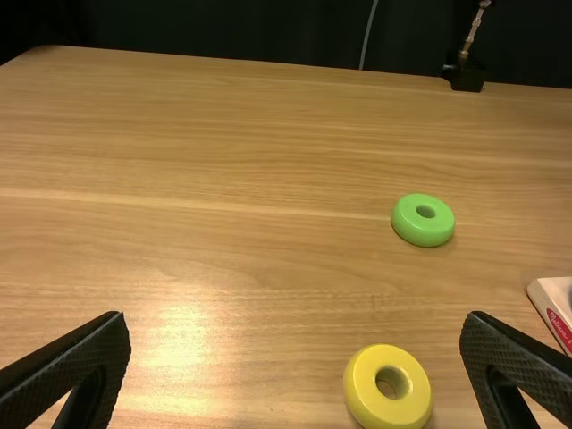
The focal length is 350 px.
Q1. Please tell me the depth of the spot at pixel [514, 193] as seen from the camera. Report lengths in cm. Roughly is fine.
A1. It's 36 cm away.

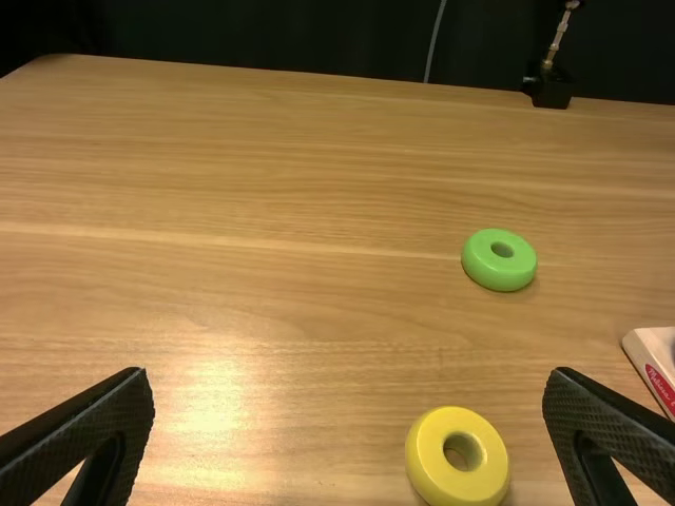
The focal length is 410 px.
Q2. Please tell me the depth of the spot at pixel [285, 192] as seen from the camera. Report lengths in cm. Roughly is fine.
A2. It's 36 cm away.

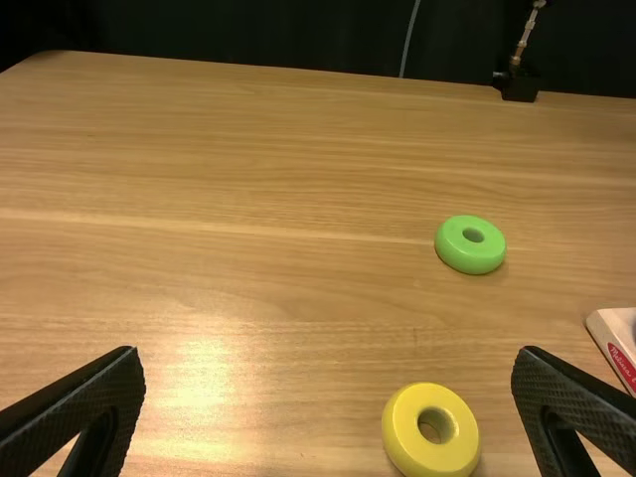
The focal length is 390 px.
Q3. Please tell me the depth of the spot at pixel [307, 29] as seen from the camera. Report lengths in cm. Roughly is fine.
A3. It's 58 cm away.

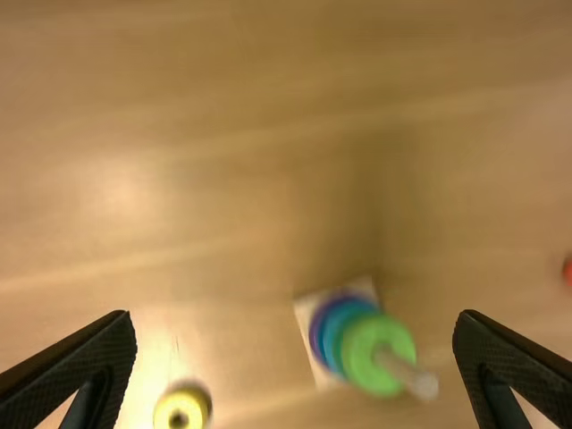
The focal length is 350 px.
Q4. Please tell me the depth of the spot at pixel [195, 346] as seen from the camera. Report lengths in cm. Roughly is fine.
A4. It's 34 cm away.

